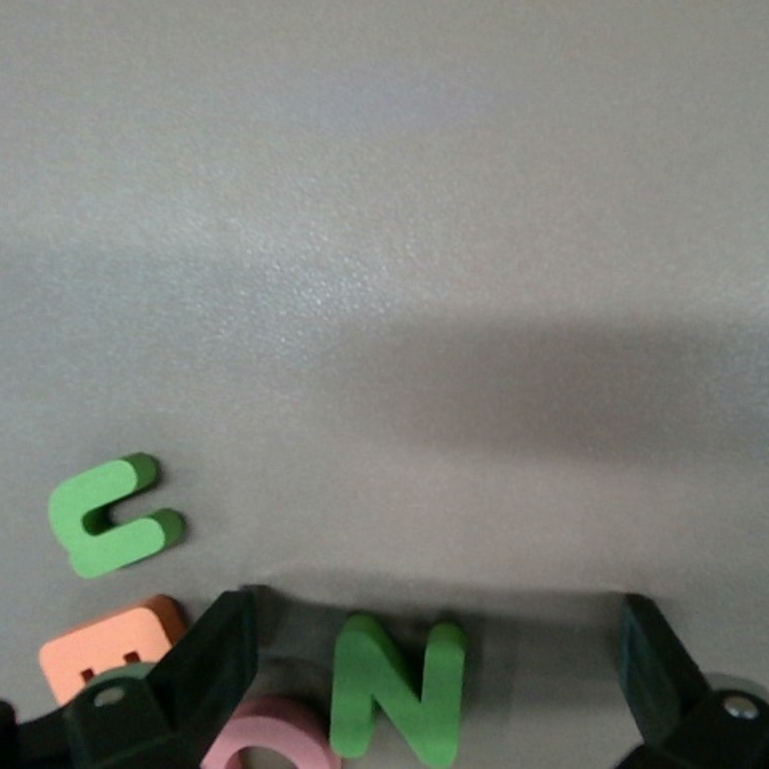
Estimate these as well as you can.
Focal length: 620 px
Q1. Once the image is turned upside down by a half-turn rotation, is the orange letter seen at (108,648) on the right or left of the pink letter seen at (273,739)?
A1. right

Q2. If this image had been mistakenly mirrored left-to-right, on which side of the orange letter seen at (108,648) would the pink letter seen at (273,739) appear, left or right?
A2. left

